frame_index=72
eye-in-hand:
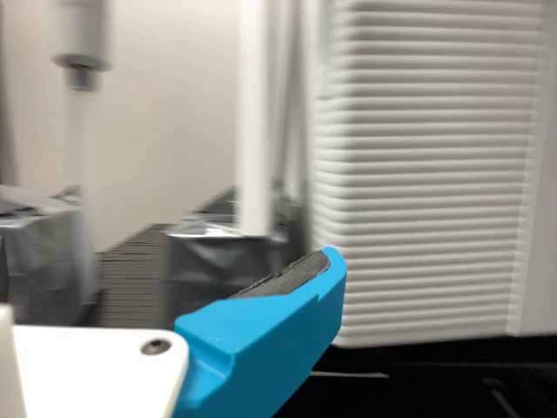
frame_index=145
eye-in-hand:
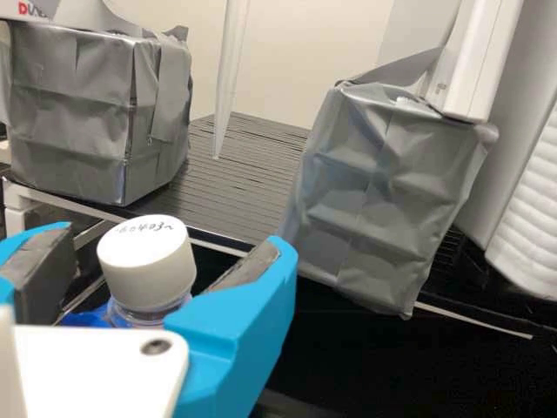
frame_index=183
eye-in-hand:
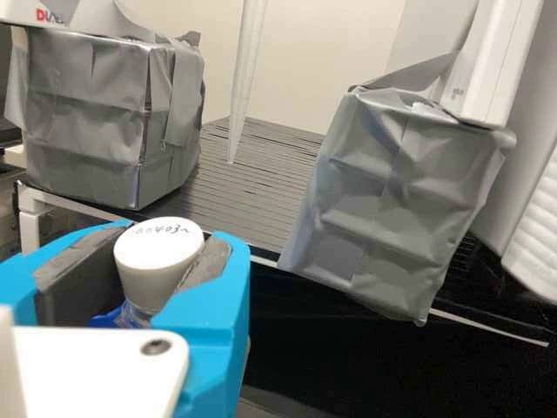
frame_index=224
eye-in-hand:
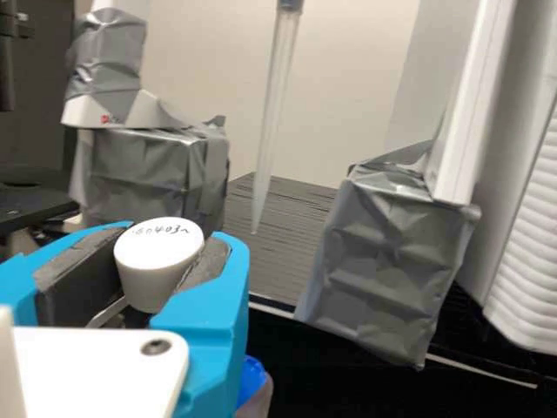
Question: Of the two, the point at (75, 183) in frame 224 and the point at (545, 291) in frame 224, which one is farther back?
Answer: point at (75, 183) in frame 224

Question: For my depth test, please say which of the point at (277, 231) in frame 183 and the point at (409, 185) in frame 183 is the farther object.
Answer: point at (277, 231) in frame 183

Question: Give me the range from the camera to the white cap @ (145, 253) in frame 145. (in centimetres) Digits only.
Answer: 16.6

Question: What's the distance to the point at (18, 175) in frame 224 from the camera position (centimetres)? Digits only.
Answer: 44.2

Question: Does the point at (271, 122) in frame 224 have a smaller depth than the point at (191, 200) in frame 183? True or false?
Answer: True

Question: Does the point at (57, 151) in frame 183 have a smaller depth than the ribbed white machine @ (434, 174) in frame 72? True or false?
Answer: False

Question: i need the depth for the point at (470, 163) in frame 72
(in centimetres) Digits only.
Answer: 23.0

